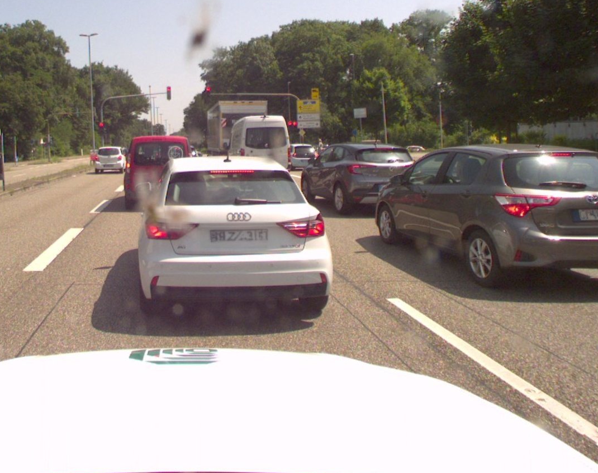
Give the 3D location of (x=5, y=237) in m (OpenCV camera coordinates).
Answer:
(-4.97, 0.10, 8.44)

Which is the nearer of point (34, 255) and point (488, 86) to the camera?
point (34, 255)

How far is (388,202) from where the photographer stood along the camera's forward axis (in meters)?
8.74

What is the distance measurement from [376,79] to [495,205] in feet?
148

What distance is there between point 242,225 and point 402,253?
4.04 m

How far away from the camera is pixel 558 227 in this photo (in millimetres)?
6172

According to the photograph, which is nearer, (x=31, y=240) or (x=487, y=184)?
(x=487, y=184)

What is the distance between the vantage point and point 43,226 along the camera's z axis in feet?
32.0

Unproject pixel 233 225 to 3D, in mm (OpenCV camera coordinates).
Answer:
(-590, -91, 4646)

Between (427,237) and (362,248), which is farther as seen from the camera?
(362,248)

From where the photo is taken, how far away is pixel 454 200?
692 centimetres

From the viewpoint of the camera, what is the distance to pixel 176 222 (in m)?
4.54

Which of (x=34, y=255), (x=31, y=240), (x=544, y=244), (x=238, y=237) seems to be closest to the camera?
(x=238, y=237)

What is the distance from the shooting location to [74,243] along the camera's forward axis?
317 inches

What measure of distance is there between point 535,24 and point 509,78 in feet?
8.51

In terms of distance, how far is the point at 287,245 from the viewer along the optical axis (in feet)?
15.5

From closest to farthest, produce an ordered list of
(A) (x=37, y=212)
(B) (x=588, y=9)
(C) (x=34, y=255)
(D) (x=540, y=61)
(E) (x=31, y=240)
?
(C) (x=34, y=255)
(E) (x=31, y=240)
(A) (x=37, y=212)
(B) (x=588, y=9)
(D) (x=540, y=61)

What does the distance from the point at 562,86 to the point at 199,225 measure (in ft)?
61.5

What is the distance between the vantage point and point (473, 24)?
24961mm

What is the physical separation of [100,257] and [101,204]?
677 centimetres

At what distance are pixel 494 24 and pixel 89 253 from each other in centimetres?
2347

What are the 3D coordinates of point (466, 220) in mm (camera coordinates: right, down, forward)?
(1741, -231, 6698)

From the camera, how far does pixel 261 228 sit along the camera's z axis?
4.68 m
